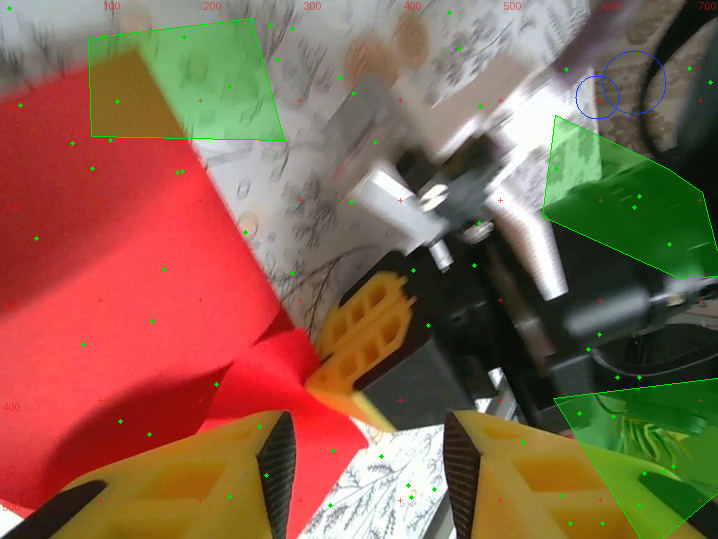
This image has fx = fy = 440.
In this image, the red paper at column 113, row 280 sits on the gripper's left.
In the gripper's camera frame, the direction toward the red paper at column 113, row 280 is up.
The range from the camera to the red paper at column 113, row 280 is 5.0 inches.
